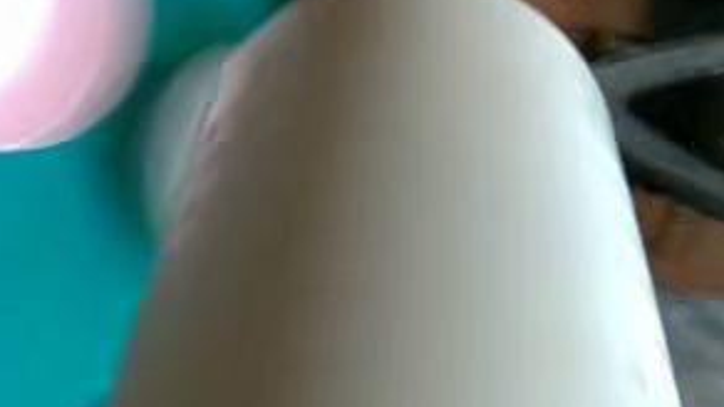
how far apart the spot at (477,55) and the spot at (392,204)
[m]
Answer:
Around 0.027 m, point to point.
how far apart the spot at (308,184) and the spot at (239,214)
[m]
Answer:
Around 0.008 m, point to point.
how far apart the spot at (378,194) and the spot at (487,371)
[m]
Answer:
Around 0.020 m, point to point.
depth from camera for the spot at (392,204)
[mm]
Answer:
I'd say 75 mm.
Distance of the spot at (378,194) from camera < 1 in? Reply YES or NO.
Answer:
NO
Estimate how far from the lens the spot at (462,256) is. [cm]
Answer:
The spot at (462,256) sits about 7.1 cm away.
